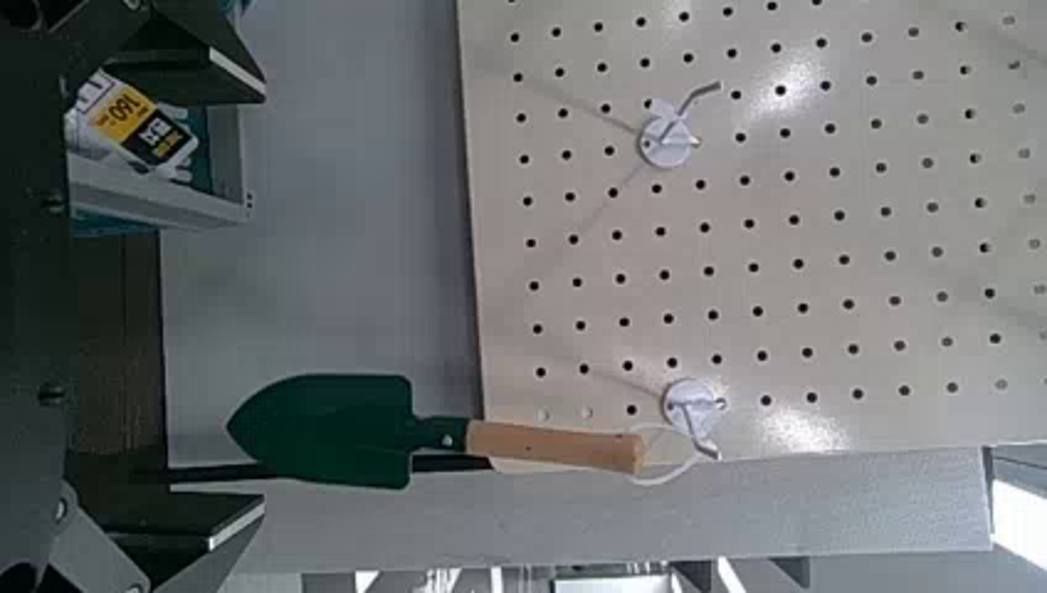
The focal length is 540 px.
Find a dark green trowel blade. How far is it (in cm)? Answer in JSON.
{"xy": [329, 426], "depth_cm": 26.9}
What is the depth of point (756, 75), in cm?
35.4
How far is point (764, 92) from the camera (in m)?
0.353
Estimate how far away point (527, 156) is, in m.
0.367
